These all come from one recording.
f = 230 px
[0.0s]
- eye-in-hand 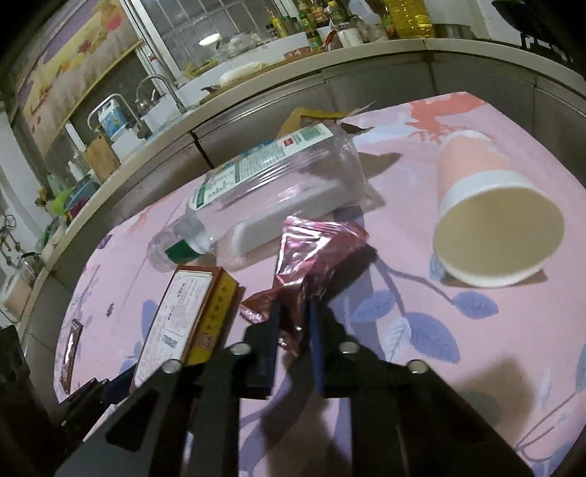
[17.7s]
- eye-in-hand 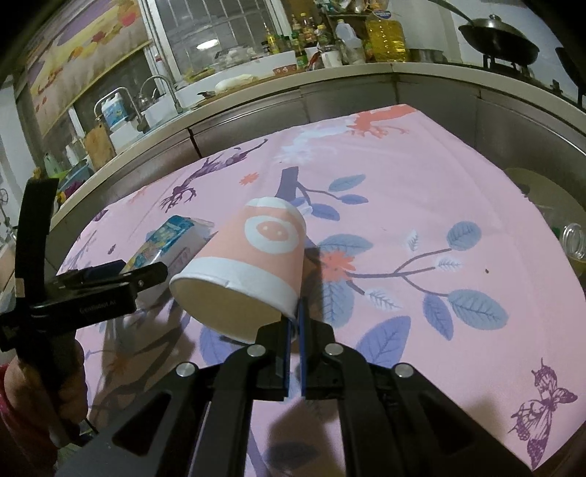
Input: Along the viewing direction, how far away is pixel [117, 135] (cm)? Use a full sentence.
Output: Along the camera's viewing axis, pixel [117, 135] is 84.4 centimetres out.
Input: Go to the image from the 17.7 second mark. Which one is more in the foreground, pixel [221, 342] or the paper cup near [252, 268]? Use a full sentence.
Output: Comparing pixel [221, 342] and the paper cup near [252, 268], the smaller distance from the camera belongs to the paper cup near [252, 268].
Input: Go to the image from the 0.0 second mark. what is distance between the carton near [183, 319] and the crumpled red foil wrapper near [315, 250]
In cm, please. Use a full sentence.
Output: The Euclidean distance from the carton near [183, 319] to the crumpled red foil wrapper near [315, 250] measures 9.7 centimetres.
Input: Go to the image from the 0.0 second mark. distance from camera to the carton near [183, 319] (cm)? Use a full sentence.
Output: From the lens, the carton near [183, 319] is about 13.1 centimetres away.
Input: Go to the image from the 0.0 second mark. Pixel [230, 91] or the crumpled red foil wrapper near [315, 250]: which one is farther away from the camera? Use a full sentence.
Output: Between pixel [230, 91] and the crumpled red foil wrapper near [315, 250], the greater distance from the camera belongs to pixel [230, 91].
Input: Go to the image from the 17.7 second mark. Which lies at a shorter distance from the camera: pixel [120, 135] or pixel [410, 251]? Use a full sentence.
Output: Between pixel [120, 135] and pixel [410, 251], the lens is nearest to pixel [410, 251].
